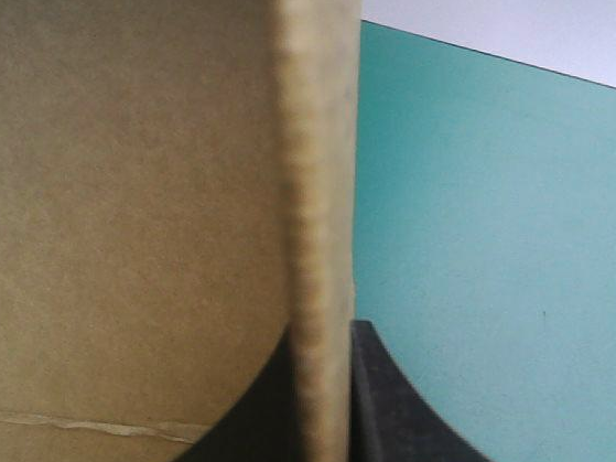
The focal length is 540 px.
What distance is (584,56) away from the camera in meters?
0.466

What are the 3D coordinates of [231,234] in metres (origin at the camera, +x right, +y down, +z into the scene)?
(-0.022, 0.001, 0.159)

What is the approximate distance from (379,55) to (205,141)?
39.4cm

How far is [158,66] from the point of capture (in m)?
0.151

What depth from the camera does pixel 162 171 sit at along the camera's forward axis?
0.157 metres

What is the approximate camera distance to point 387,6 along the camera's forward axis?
1.727 feet

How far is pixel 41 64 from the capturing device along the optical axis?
0.155m

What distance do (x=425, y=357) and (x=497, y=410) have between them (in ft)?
0.188

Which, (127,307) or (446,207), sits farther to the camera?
(446,207)

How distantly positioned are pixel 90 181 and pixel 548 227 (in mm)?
354

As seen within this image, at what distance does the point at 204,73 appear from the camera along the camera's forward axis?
150 mm

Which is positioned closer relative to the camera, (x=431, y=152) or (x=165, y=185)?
(x=165, y=185)

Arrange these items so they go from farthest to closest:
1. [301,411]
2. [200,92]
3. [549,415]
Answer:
[549,415] > [200,92] > [301,411]

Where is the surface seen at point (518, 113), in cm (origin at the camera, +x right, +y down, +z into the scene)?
(17.9, -10.1, 45.9)

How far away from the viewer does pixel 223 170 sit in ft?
0.508

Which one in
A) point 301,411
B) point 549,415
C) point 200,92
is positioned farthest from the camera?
point 549,415

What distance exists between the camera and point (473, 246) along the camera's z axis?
16.53 inches

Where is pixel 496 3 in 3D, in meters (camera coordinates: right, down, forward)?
(0.177, -0.213, 0.504)

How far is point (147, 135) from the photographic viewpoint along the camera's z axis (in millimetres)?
155

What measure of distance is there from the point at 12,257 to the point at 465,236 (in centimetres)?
33.2

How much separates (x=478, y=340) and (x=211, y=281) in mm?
280

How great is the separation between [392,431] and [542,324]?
1.142ft

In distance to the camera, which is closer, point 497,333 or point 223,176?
point 223,176
